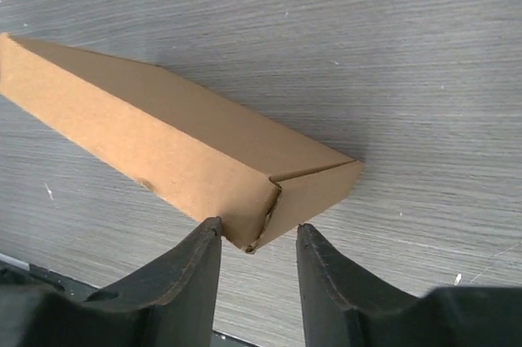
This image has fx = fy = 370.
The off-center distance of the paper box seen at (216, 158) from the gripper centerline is 1.7 centimetres left.
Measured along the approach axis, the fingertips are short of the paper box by 2.3 centimetres.
